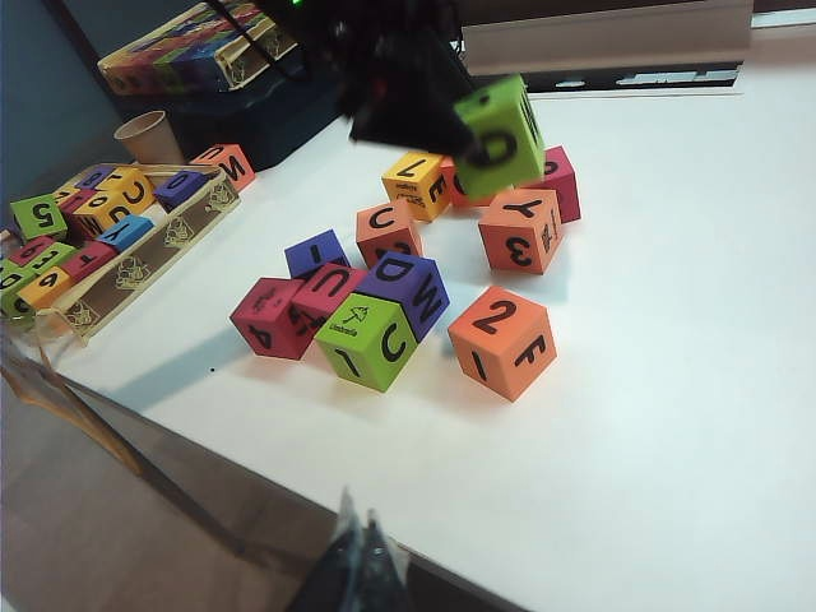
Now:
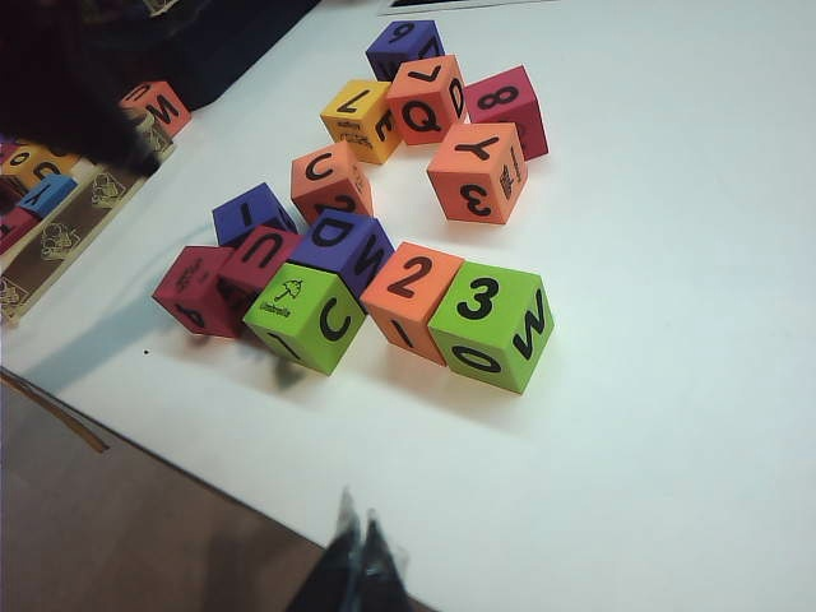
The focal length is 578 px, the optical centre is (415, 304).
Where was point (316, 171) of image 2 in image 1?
[379, 221]
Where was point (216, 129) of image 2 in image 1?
[278, 187]
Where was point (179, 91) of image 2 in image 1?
[248, 154]
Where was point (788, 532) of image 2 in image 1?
[795, 527]
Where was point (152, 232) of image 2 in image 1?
[218, 270]
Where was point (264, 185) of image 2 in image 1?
[331, 231]
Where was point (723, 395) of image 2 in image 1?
[737, 417]
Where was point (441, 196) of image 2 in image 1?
[488, 247]
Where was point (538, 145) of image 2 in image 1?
[573, 212]
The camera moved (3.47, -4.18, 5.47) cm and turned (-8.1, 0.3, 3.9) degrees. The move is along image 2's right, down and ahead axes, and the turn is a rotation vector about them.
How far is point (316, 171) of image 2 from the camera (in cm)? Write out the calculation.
In image 1: (379, 221)
Lens distortion: small
Without the rotation = (379, 221) rotated by (8.1, -0.3, -3.9) degrees = (366, 138)
Parallax in x = 366 - 316 = 50 px
Pixels from centre = 366 - 415 = -49 px
Depth = (focal length * move right - pixels from centre * move ahead) / parallax = (578 * 3.47 - (-49) * 5.47) / 50 = (2005.66 - (-268.03)) / 50 = 2273.69 / 50 = 45.5 cm
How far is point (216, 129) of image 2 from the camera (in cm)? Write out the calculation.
In image 1: (278, 187)
Lens distortion: small
Without the rotation = (278, 187) rotated by (8.1, -0.3, -3.9) degrees = (259, 109)
Parallax in x = 259 - 216 = 43 px
Pixels from centre = 259 - 415 = -156 px
Depth = (focal length * move right - pixels from centre * move ahead) / parallax = (578 * 3.47 - (-156) * 5.47) / 43 = (2005.66 - (-853.32)) / 43 = 2858.98 / 43 = 66.5 cm
